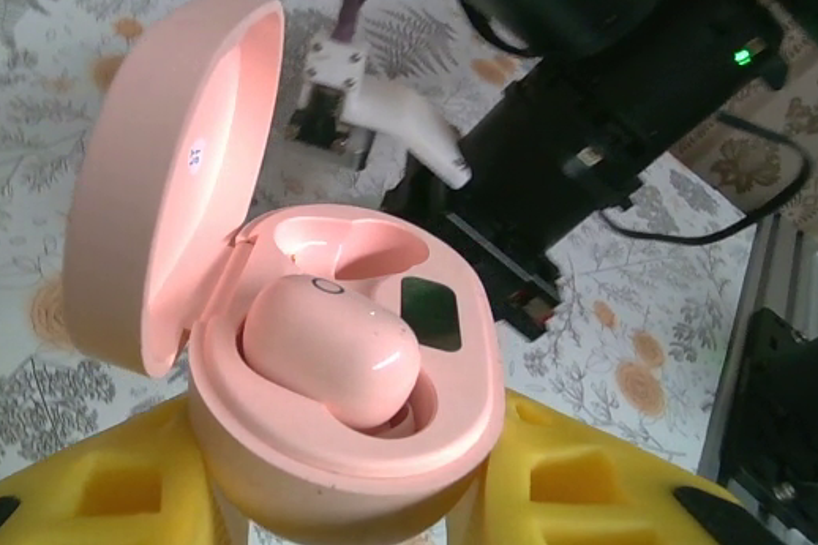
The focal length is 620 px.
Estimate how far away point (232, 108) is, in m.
0.10
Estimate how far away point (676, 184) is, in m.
0.63
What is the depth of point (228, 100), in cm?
9.7
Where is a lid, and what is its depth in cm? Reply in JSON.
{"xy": [135, 267], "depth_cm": 6.2}
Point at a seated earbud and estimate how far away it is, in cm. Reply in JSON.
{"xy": [318, 338], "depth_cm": 6.7}
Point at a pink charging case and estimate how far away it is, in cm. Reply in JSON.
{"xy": [191, 253], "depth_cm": 8.7}
